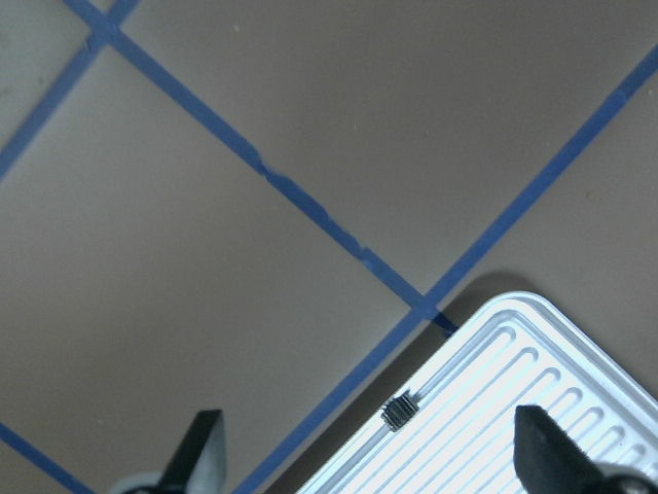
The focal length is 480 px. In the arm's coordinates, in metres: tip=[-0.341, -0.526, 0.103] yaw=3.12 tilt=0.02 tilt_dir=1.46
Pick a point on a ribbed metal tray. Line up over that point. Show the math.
Ribbed metal tray: at (517, 354)
Where the gripper would land: (352, 320)
Error right in the image ≈ 0.093 m
Error up in the image ≈ -0.021 m
Image right, in the arm's axes = (cos(yaw), sin(yaw)) = (cos(3.12), sin(3.12)) = (-1.000, 0.022)
Image up, in the arm's axes = (-sin(yaw), cos(yaw)) = (-0.022, -1.000)
Move = error right × image right + error up × image up = 0.093 × (-1.000, 0.022) + (-0.021) × (-0.022, -1.000) = (-0.093, 0.023) m
Target = tip + move = (-0.341, -0.526) + (-0.093, 0.023) = (-0.434, -0.503) m
Length of the move = √((-0.093)² + 0.023²) = 0.096 m
Lined up already (within 0.02 m)? 0.096 ≥ 0.02, so no
